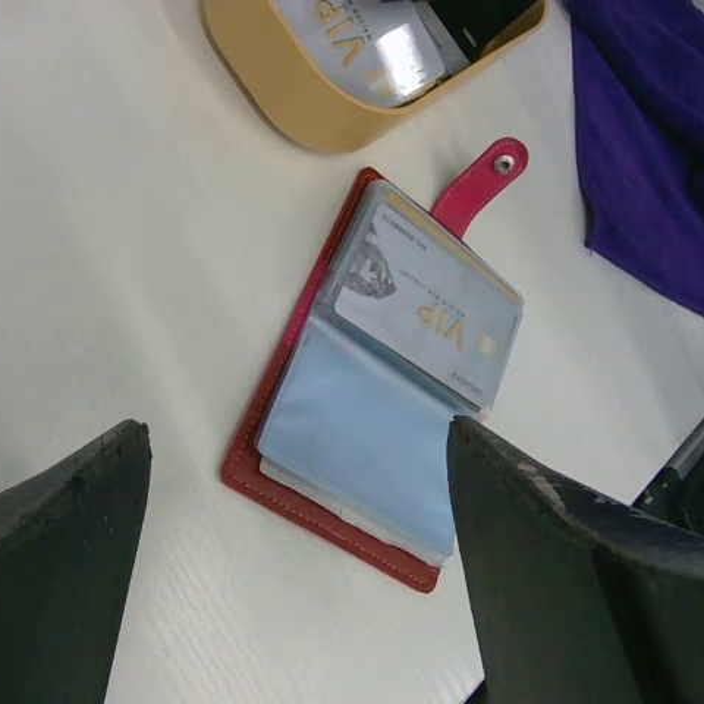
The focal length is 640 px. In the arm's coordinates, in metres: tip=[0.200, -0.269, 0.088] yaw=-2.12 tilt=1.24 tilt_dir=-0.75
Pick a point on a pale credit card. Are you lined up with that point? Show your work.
Pale credit card: pixel (421, 294)
Spot straight below the gripper: (178, 471)
Gap right in the picture ~ 0.095 m
Gap up in the picture ~ 0.076 m
Picture right, in the arm's axes = (cos(yaw), sin(yaw)) = (cos(-2.12), sin(-2.12)) = (-0.522, -0.853)
Picture up, in the arm's axes = (-sin(yaw), cos(yaw)) = (0.853, -0.522)
Move = gap right * picture right + gap up * picture up = 0.095 * (-0.522, -0.853) + 0.076 * (0.853, -0.522) = (0.015, -0.121) m
Goal = tip + move = (0.200, -0.269) + (0.015, -0.121) = (0.215, -0.390) m
Distance to move = sqrt(0.015**2 + (-0.121)**2) = 0.122 m
Lined up (within 0.02 m)? 0.122 >= 0.02, so no
